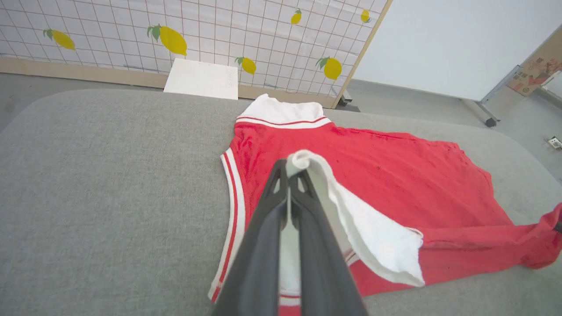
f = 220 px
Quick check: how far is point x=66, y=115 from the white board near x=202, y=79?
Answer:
496 millimeters
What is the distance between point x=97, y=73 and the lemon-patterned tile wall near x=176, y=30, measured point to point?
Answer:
356 millimeters
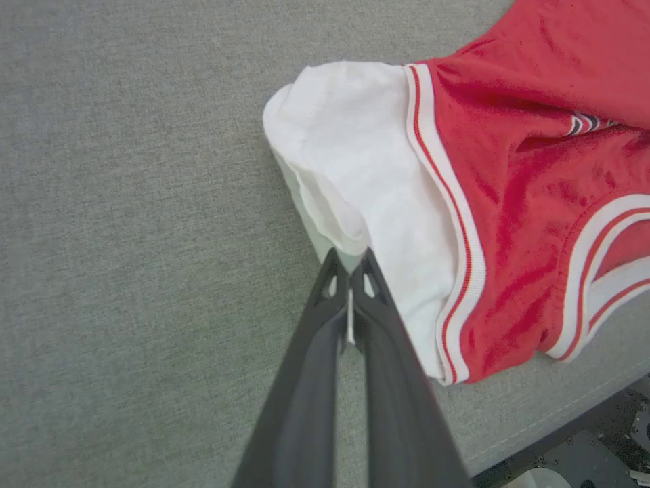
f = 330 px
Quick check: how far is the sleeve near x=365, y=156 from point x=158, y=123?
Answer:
103 millimeters
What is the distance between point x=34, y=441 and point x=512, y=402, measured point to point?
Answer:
216 millimeters
